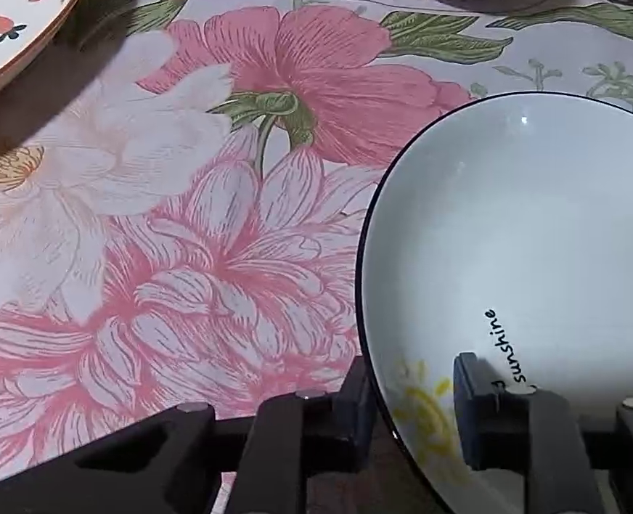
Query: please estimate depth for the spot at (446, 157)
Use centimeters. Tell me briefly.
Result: It's 18.2 centimeters away.
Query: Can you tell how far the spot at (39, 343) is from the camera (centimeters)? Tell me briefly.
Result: It's roughly 16.7 centimeters from the lens.
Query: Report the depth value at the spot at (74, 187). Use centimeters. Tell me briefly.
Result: The camera is 19.8 centimeters from the spot at (74, 187).
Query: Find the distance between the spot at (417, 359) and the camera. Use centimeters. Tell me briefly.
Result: Somewhere near 15.9 centimeters.
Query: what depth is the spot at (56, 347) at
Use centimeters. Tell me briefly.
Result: Looks like 16.7 centimeters.
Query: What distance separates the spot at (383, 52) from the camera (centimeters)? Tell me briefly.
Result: 25.3 centimeters.
